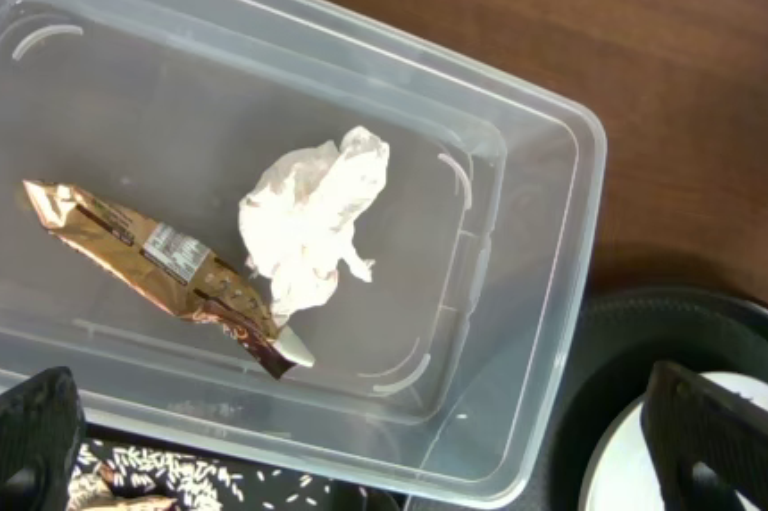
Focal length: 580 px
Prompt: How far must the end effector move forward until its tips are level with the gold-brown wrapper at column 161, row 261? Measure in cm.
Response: 18.1 cm.

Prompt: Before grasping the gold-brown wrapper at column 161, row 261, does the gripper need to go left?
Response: Yes.

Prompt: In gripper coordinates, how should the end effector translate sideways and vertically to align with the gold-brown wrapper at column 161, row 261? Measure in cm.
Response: 10.6 cm left, 9.2 cm down.

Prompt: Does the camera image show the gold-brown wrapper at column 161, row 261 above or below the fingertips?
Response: Above.

